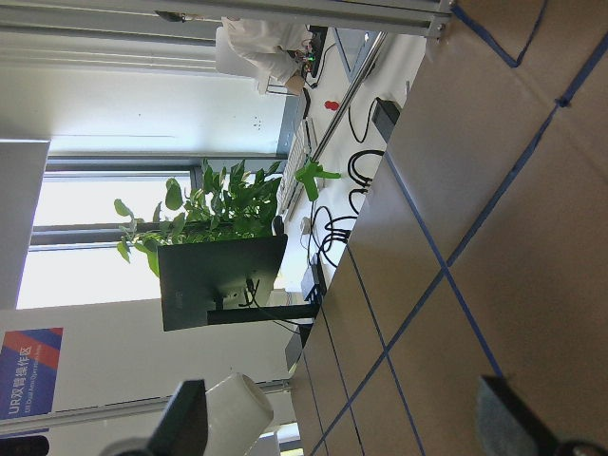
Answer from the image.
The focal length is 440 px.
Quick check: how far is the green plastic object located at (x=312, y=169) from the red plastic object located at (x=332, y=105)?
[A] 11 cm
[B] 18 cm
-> B
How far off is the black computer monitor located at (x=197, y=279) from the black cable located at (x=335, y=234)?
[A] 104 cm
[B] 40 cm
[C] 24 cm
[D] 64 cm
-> B
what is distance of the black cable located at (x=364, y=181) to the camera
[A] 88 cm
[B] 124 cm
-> A
